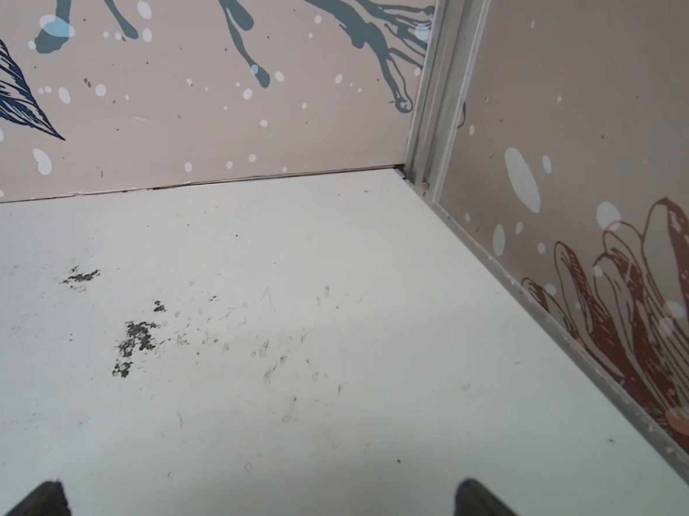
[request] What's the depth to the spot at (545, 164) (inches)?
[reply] 14.8 inches.
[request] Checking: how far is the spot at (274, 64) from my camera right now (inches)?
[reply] 16.9 inches.
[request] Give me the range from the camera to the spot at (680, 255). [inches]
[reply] 11.3 inches.
